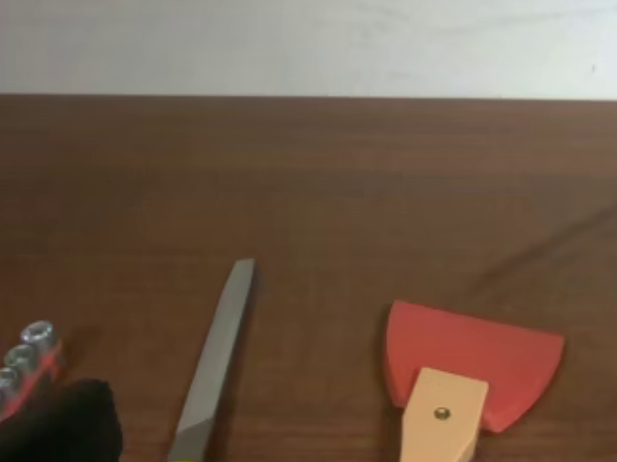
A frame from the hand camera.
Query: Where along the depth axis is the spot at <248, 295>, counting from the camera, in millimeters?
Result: The spot at <248, 295> sits about 388 mm away.
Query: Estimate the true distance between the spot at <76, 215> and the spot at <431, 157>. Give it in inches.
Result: Best guess: 10.9 in.
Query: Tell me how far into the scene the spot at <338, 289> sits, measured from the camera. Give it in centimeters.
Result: 38.3 cm, roughly.
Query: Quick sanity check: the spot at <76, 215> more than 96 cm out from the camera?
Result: no
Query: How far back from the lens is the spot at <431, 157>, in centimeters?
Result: Somewhere near 50.7 cm.
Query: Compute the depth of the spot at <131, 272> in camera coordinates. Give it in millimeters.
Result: Roughly 419 mm.
